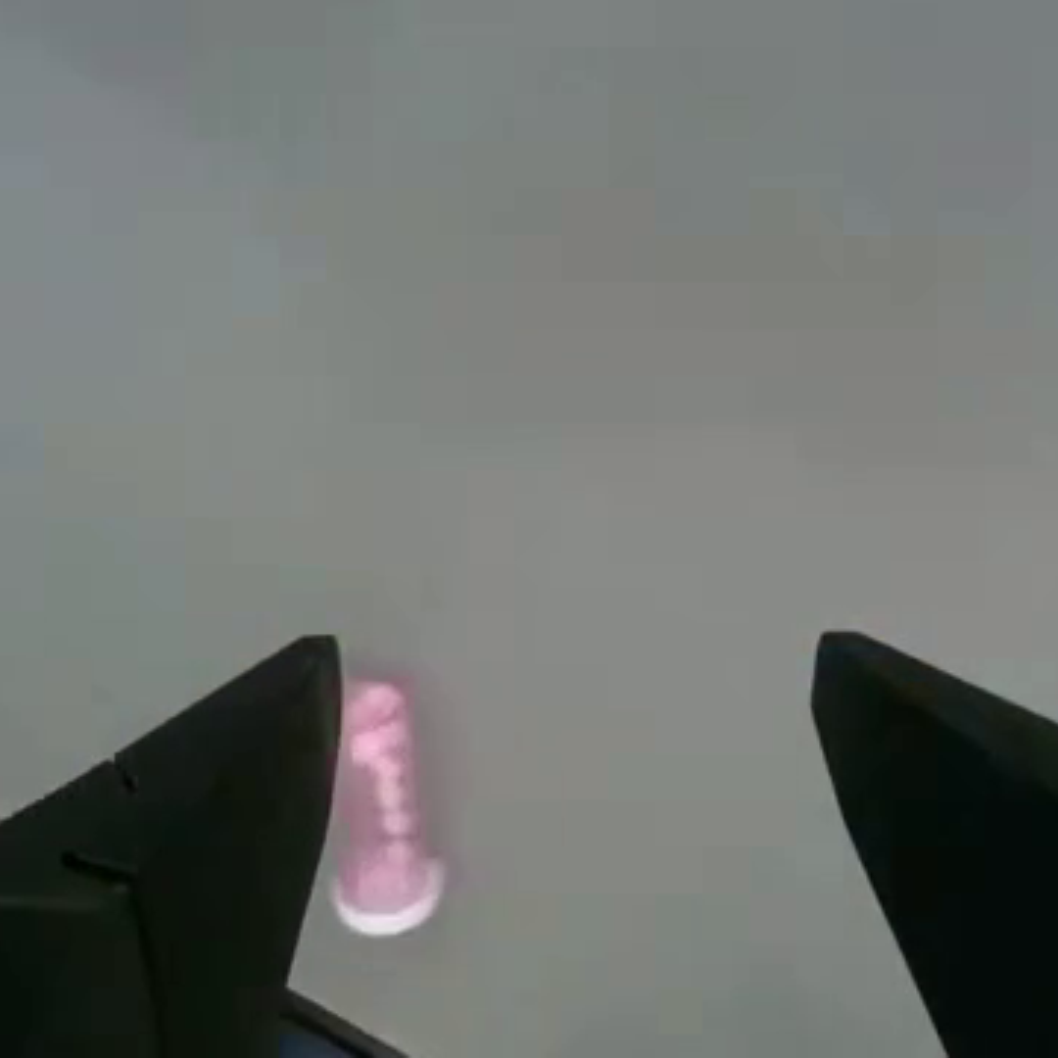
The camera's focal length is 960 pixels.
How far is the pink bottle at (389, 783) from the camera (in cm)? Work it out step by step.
Actual span ≈ 6.6 cm
Endpoints: (389, 683), (389, 936)
Span in the image = 936 − 683 = 253 px
Depth = focal length × actual span ÷ span in the image = 960 × 6.6 ÷ 253 = 25.0 cm
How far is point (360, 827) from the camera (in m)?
0.251
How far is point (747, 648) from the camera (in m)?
0.211
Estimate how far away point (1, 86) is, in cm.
19.3
